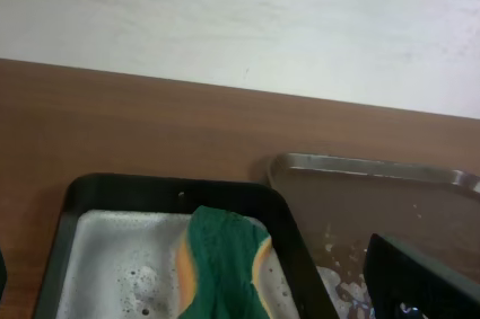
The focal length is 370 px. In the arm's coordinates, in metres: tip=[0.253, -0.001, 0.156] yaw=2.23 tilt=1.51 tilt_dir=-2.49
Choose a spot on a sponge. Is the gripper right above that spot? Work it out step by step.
Sponge: at (219, 268)
Where the gripper would land: below the picture
Offset right in the picture ~ 0.044 m
Offset up in the picture ~ 0.111 m
Picture right, in the arm's axes = (cos(yaw), sin(yaw)) = (cos(2.23), sin(2.23)) = (-0.612, 0.790)
Picture up, in the arm's axes = (-sin(yaw), cos(yaw)) = (-0.790, -0.612)
Move = offset right * picture right + offset up * picture up = 0.044 * (-0.612, 0.790) + 0.111 * (-0.790, -0.612) = (-0.115, -0.033) m
Target = tip + move = (0.253, -0.001) + (-0.115, -0.033) = (0.138, -0.034) m
Length of the move = sqrt((-0.115)**2 + (-0.033)**2) = 0.120 m
Lined up (within 0.02 m)? 0.120 >= 0.02, so no
